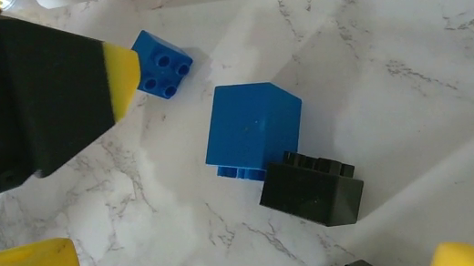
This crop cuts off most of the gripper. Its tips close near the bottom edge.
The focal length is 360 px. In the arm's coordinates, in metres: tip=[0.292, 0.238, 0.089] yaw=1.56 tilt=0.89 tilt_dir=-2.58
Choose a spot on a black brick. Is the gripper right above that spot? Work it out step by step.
Black brick: pixel (311, 189)
Where the gripper would land: (353, 247)
Offset right in the image: about -0.004 m
Offset up in the image: about 0.022 m
Image right, in the arm's axes = (cos(yaw), sin(yaw)) = (cos(1.56), sin(1.56)) = (0.011, 1.000)
Image up, in the arm's axes = (-sin(yaw), cos(yaw)) = (-1.000, 0.011)
Move = offset right * image right + offset up * image up = -0.004 * (0.011, 1.000) + 0.022 * (-1.000, 0.011) = (-0.022, -0.004) m
New position = tip + move = (0.292, 0.238) + (-0.022, -0.004) = (0.270, 0.234) m
Length of the move = sqrt((-0.022)^2 + (-0.004)^2) = 0.022 m
Lined up (within 0.02 m)? 0.022 >= 0.02, so no
